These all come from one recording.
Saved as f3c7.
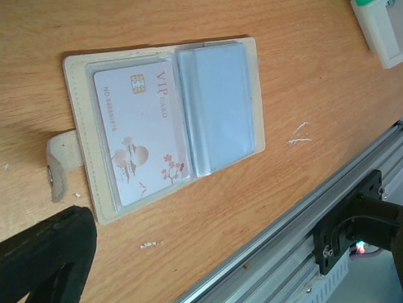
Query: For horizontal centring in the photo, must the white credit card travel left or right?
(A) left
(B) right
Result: (B)
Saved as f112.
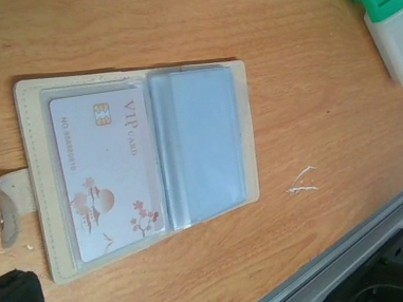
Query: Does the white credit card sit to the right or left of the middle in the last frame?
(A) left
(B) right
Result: (A)
